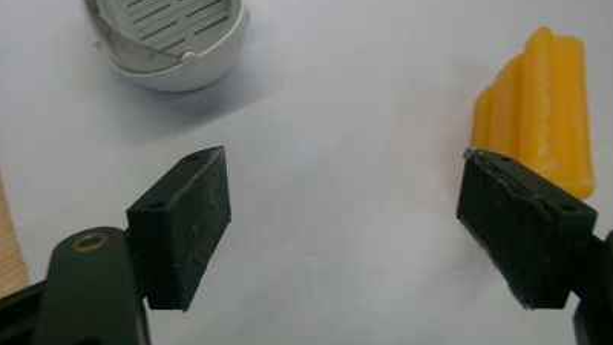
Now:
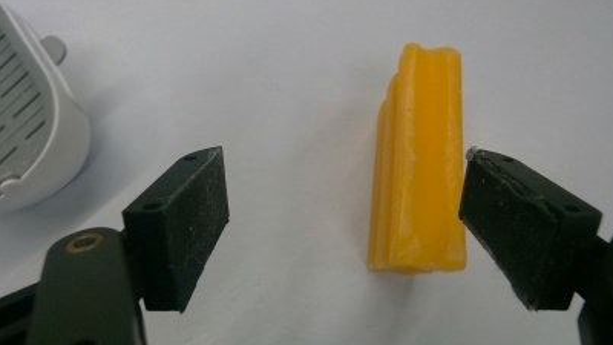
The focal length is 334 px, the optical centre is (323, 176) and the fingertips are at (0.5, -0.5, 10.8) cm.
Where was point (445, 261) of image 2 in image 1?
[577, 184]
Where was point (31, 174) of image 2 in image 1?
[206, 54]
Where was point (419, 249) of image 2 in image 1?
[556, 168]
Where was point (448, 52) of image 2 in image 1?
[572, 40]
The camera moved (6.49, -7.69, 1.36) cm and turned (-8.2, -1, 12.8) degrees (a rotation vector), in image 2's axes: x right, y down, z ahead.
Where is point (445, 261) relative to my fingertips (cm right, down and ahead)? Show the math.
Same point in image 1: (577, 184)
Lens distortion: small
Corrected for the turn = (577, 184) rotated by (8.2, 1, -12.8) degrees = (581, 77)
Parallax in y = 77 − 261 = -184 px
Pixels from centre = 77 − 176 = -99 px
Depth = (focal length × move down − pixels from centre × move ahead) / parallax = (334 × (-7.69) − (-99) × 1.36) / (-184) = (-2568.46 − (-134.64)) / (-184) = -2433.82 / (-184) = 13.2 cm
Right of the camera = (x − centre x) × depth / focal length = (445 − 323) × 13.2 / 334 = 4.8 cm
Down from the camera = (y − centre y) × depth / focal length = (261 − 176) × 13.2 / 334 = 3.4 cm
From the fingertips = (right, down, depth) − fingertips = (4.8, 3.4, 13.2) − (0.5, -0.5, 10.8) = (4.3, 3.9, 2.4) cm
Between the fingers? no
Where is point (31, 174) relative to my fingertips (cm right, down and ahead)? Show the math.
Same point in image 1: (206, 54)
Lens distortion: small
Corrected for the turn = (206, 54) rotated by (8.2, 1, -12.8) degrees = (175, 29)
Parallax in y = 29 − 174 = -145 px
Pixels from centre = 29 − 176 = -147 px
Depth = (focal length × move down − pixels from centre × move ahead) / parallax = (334 × (-7.69) − (-147) × 1.36) / (-145) = (-2568.46 − (-199.92)) / (-145) = -2368.54 / (-145) = 16.3 cm
Right of the camera = (x − centre x) × depth / focal length = (31 − 323) × 16.3 / 334 = -14.3 cm
Down from the camera = (y − centre y) × depth / focal length = (174 − 176) × 16.3 / 334 = -0.1 cm
From the fingertips = (right, down, depth) − fingertips = (-14.3, -0.1, 16.3) − (0.5, -0.5, 10.8) = (-14.8, 0.4, 5.5) cm
Between the fingers? no
